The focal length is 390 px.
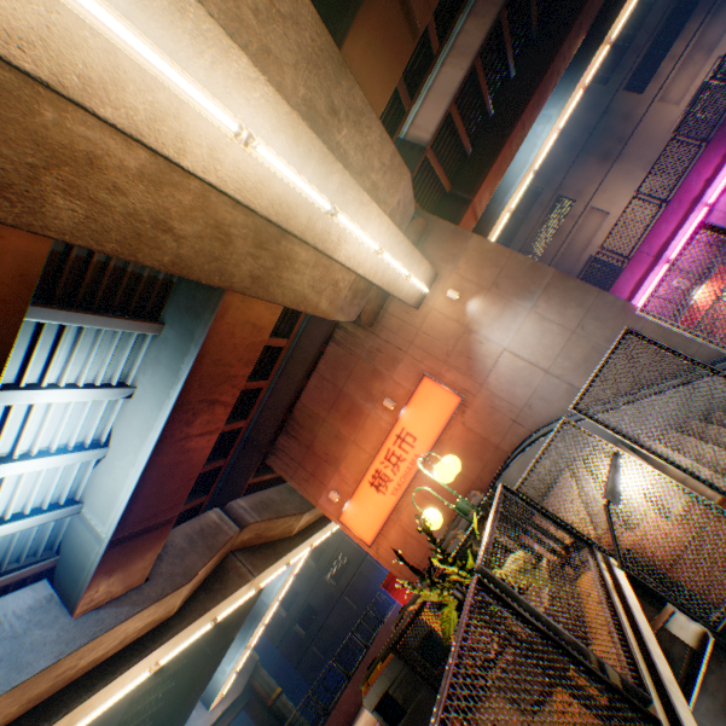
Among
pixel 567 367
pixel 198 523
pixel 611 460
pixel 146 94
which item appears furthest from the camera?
pixel 198 523

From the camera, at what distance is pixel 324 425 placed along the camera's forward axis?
52.2 feet

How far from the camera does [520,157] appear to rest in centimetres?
2174

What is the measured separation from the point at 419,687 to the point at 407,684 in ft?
0.65

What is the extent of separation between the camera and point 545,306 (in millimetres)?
12819

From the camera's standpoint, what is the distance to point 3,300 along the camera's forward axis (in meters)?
5.13

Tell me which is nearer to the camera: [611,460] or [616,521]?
[611,460]

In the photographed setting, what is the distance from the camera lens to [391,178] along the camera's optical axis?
955cm

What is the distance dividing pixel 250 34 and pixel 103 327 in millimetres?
5901

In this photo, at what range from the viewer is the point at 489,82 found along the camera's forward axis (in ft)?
53.0

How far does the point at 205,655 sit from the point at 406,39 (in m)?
29.6

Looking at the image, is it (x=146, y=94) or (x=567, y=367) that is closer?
(x=146, y=94)

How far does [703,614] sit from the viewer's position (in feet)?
13.8

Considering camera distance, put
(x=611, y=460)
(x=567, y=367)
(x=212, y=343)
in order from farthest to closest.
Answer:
(x=567, y=367), (x=212, y=343), (x=611, y=460)

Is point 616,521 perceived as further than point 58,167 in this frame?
Yes

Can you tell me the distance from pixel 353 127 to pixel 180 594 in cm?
1419

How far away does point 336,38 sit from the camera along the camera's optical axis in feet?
24.4

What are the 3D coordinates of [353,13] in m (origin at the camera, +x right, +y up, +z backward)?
(-0.18, 6.62, -7.32)

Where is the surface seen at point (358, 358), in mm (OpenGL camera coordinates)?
(-196, 192, -15413)

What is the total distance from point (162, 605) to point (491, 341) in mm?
13467

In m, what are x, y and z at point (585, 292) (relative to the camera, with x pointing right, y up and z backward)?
(7.09, 2.23, -12.38)

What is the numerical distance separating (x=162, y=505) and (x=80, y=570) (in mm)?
2389

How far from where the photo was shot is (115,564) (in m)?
10.2
